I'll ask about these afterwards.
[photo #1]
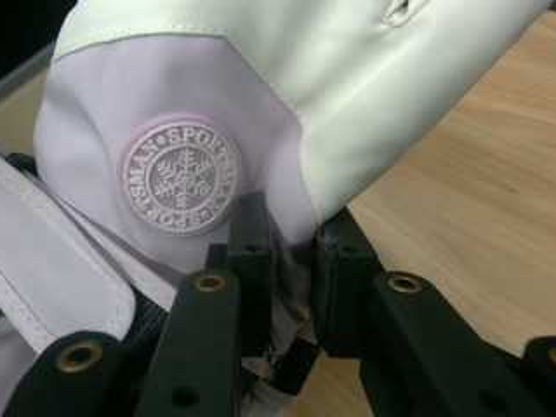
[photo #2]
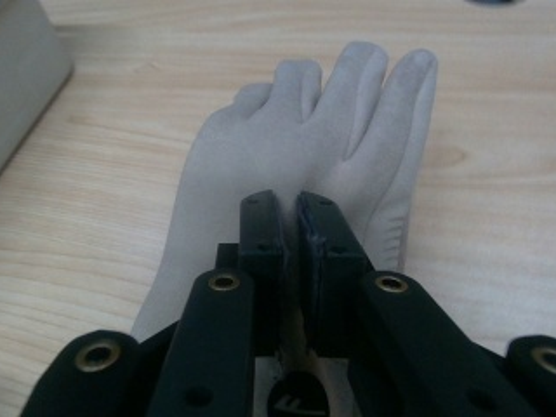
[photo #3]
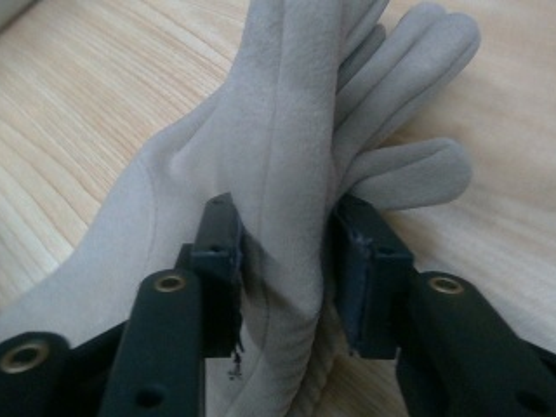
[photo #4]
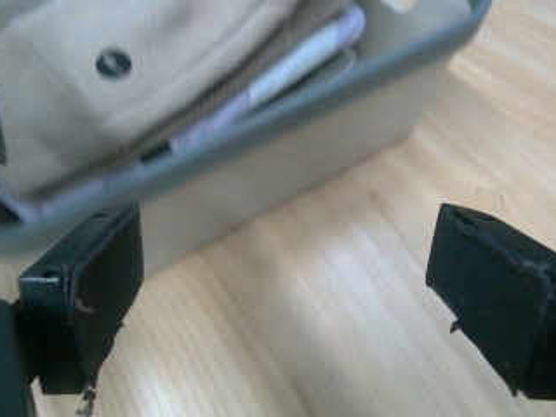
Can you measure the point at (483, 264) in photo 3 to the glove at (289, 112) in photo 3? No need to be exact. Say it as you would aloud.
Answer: Seven centimetres.
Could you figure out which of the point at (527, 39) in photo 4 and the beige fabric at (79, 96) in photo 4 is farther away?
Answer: The point at (527, 39) in photo 4.
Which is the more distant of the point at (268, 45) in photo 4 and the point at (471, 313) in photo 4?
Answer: The point at (268, 45) in photo 4.
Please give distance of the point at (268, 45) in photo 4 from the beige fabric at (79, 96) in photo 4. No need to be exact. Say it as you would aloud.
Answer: Ten centimetres.
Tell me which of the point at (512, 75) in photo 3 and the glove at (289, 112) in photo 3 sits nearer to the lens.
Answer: The glove at (289, 112) in photo 3.
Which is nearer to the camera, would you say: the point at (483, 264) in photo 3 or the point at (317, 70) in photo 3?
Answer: The point at (317, 70) in photo 3.
